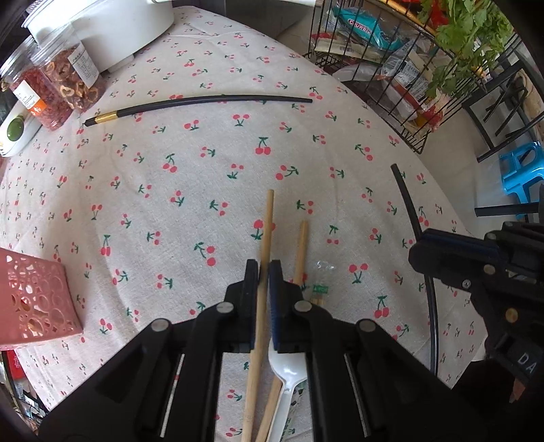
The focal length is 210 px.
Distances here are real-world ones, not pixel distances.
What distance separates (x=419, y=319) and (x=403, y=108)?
1.047ft

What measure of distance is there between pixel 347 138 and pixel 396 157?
0.051m

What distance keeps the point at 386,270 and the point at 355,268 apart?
2.8 cm

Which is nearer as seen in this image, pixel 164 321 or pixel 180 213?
pixel 164 321

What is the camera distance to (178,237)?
137mm

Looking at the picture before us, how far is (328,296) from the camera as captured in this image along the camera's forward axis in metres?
0.129

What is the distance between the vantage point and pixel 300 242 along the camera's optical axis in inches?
5.41

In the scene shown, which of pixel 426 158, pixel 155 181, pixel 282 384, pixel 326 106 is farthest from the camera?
pixel 426 158

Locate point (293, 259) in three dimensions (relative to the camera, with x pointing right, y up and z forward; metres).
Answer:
(0.021, -0.030, 0.136)

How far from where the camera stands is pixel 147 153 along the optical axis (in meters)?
0.154

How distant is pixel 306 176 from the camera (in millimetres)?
153

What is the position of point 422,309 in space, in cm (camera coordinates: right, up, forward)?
(13.1, -7.8, 12.1)

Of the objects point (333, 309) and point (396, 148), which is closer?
point (333, 309)

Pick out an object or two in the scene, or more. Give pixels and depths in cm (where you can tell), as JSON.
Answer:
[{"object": "cherry-print table", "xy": [204, 190], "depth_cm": 14.7}, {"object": "blue stool", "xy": [520, 170]}]

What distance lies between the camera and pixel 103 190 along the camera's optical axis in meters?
0.143

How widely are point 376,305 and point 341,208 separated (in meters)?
0.077

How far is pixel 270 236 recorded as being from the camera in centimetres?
13.7

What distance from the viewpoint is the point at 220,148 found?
6.20 inches
